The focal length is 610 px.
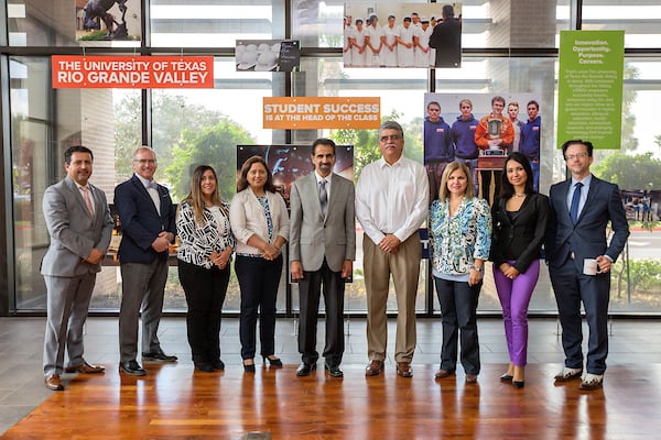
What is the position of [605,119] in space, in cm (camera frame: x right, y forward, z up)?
(280, 625, 103)

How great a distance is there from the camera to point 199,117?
6.83m

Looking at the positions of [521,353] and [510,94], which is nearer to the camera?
[521,353]

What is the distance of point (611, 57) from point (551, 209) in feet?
8.74

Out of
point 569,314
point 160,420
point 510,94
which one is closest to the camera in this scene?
point 160,420

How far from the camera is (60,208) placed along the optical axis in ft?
14.2

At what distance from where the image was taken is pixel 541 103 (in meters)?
6.61

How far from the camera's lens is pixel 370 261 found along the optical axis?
4.68 meters

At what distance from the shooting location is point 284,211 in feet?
15.7

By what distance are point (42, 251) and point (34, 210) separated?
18.6 inches

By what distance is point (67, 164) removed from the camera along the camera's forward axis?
4469mm

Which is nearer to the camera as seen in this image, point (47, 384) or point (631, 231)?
point (47, 384)

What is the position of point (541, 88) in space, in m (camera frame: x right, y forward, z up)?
(2.33, 6.76, 1.45)

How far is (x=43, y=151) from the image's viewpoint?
22.3ft

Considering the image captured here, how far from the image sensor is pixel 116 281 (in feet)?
22.6

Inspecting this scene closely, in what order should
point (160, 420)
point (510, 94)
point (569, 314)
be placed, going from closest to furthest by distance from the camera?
point (160, 420) → point (569, 314) → point (510, 94)

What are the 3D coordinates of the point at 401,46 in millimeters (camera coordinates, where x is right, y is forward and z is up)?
(736, 6352, 1798)

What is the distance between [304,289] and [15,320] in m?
3.84

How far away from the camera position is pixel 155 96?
681cm

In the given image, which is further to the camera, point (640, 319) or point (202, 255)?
point (640, 319)

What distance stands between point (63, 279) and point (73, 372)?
32.9 inches

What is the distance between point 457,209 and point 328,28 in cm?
321

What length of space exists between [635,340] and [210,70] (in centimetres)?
501
